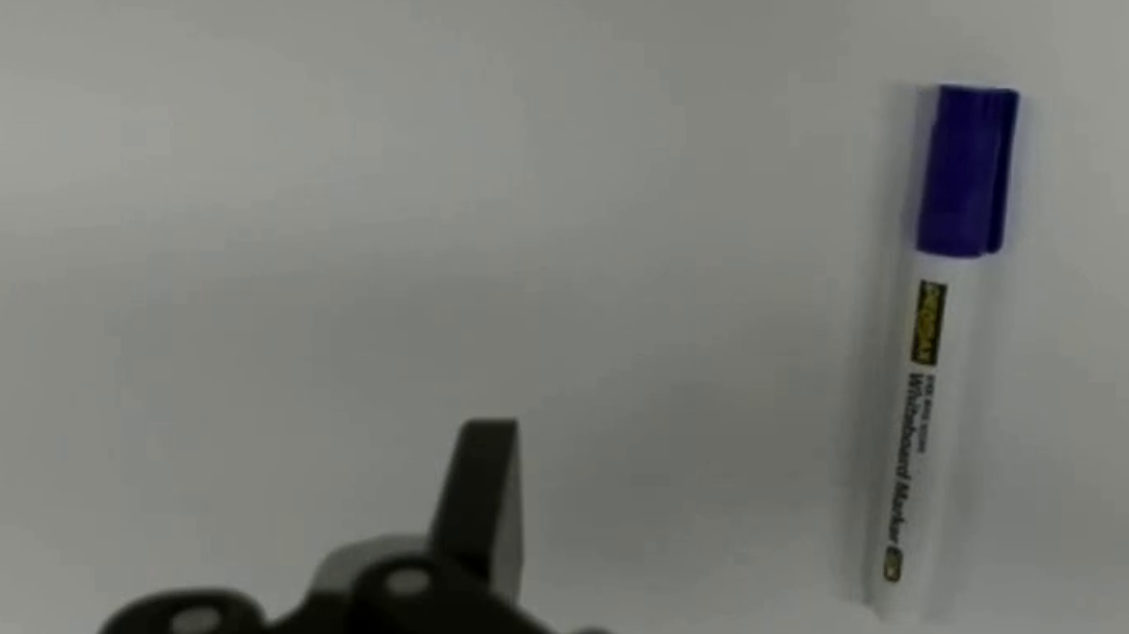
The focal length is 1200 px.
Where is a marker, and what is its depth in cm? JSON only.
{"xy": [963, 208], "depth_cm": 27.2}
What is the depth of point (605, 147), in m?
0.282
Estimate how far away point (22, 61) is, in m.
0.278
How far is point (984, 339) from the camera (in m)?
0.292
